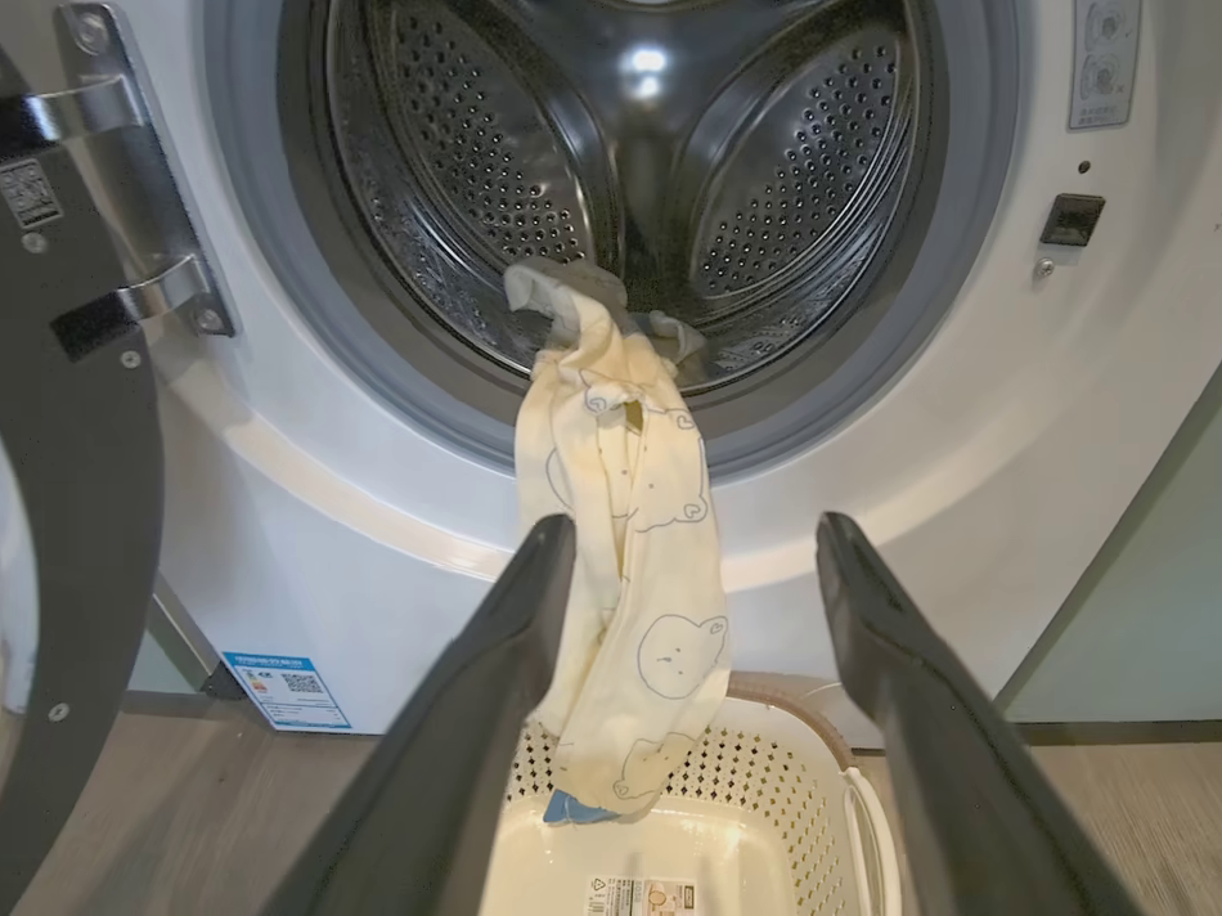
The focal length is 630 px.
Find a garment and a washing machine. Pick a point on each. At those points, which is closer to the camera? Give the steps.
Garment: pixel (611, 448), depth ≈ 35.5 cm
Washing machine: pixel (960, 193), depth ≈ 26.4 cm
Compare the depths: 26.4 < 35.5
Answer: washing machine
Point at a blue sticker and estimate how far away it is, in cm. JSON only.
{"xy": [279, 679], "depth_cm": 48.8}
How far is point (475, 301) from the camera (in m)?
0.399
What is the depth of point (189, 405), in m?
0.320
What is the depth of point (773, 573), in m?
0.402
